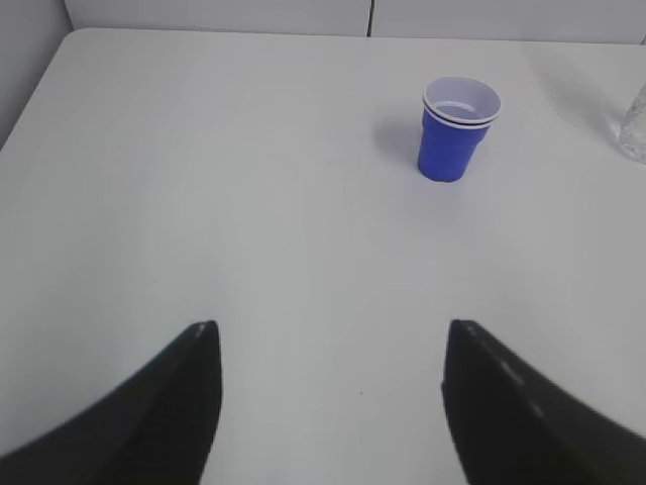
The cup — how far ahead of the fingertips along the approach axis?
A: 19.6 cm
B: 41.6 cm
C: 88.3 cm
B
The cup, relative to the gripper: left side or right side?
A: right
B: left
A
